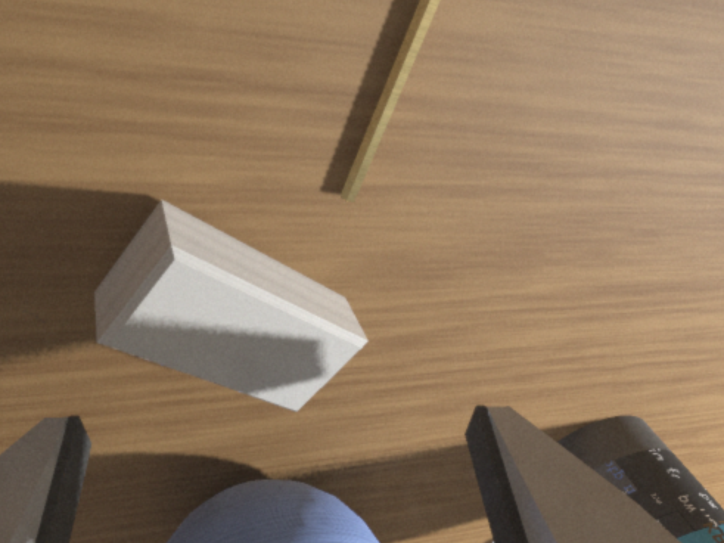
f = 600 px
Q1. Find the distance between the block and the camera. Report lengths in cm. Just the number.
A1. 10.8

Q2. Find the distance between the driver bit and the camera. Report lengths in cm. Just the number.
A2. 10.3

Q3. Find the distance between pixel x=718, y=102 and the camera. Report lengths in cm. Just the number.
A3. 13.1

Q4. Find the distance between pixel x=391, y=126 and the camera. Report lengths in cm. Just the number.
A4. 11.3

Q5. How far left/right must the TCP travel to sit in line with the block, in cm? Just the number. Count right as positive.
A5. -1.0

